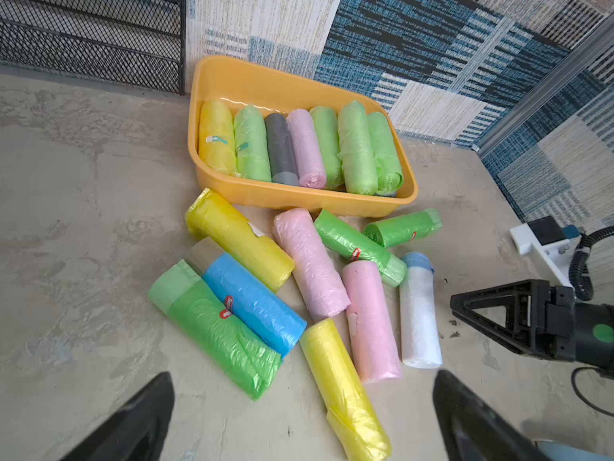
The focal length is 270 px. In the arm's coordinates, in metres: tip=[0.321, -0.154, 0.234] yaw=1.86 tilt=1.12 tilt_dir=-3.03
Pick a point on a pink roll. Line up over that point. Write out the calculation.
Pink roll: at (371, 335)
Where the gripper would land: (229, 414)
Offset right in the image ~ 0.144 m
Offset up in the image ~ 0.072 m
Image right, in the arm's axes = (cos(yaw), sin(yaw)) = (cos(1.86), sin(1.86)) = (-0.285, 0.958)
Image up, in the arm's axes = (-sin(yaw), cos(yaw)) = (-0.958, -0.285)
Move = offset right * image right + offset up * image up = 0.144 * (-0.285, 0.958) + 0.072 * (-0.958, -0.285) = (-0.110, 0.117) m
Target = tip + move = (0.321, -0.154) + (-0.110, 0.117) = (0.211, -0.037) m
Length of the move = sqrt((-0.110)**2 + 0.117**2) = 0.161 m
Lined up to begin with (within 0.02 m)? 0.161 >= 0.02, so no
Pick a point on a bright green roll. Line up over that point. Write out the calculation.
Bright green roll: at (252, 160)
Where the gripper would land: (229, 414)
Offset right in the image ~ -0.019 m (measured parallel to the ground, though from here the point appears right of the landing spot)
Offset up in the image ~ 0.266 m
Image right, in the arm's axes = (cos(yaw), sin(yaw)) = (cos(1.86), sin(1.86)) = (-0.285, 0.958)
Image up, in the arm's axes = (-sin(yaw), cos(yaw)) = (-0.958, -0.285)
Move = offset right * image right + offset up * image up = -0.019 * (-0.285, 0.958) + 0.266 * (-0.958, -0.285) = (-0.249, -0.094) m
Target = tip + move = (0.321, -0.154) + (-0.249, -0.094) = (0.072, -0.248) m
Length of the move = sqrt((-0.249)**2 + (-0.094)**2) = 0.266 m
Lined up to begin with (within 0.02 m)? 0.266 >= 0.02, so no
